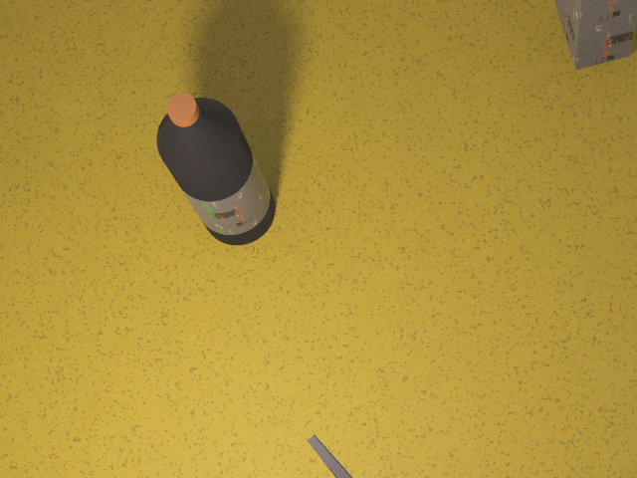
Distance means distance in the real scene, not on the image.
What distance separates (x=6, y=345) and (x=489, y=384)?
567mm

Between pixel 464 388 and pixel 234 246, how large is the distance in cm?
31.9

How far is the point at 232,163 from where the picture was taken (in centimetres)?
150.9

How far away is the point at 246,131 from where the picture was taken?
69.27 inches

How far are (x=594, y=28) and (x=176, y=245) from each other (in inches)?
21.43

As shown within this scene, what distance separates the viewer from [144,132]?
5.830 ft

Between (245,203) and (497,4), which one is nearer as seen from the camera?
(245,203)

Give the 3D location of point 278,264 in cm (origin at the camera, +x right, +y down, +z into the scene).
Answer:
(-4.7, 3.0, 170.2)

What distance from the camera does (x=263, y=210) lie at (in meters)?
1.666

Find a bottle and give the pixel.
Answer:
[215, 168]

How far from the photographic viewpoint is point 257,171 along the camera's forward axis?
63.17 inches

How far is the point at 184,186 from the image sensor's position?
1.545 m

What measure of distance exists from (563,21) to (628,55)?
3.39 inches

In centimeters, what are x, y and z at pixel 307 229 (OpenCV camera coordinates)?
(-1.3, -1.1, 171.0)

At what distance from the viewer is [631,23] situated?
1.640m

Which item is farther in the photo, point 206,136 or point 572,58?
point 572,58

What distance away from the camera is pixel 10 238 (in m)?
1.757

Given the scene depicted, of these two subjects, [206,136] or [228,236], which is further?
[228,236]
